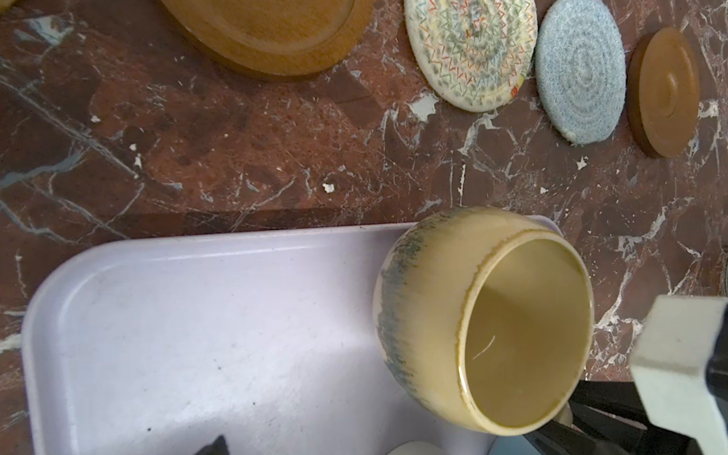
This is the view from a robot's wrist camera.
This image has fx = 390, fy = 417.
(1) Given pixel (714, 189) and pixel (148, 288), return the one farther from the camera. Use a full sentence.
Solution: As for pixel (714, 189) and pixel (148, 288), the farther away is pixel (714, 189).
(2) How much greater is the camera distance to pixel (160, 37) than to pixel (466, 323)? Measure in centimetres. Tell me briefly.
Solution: The range offset of pixel (160, 37) beyond pixel (466, 323) is 3.9 centimeters.
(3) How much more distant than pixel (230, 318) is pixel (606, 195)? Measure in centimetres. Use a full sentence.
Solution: The depth of pixel (606, 195) minus the depth of pixel (230, 318) comes out to 12.5 centimeters.
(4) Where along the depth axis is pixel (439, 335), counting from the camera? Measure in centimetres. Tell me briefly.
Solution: Pixel (439, 335) has a depth from the camera of 15.1 centimeters.
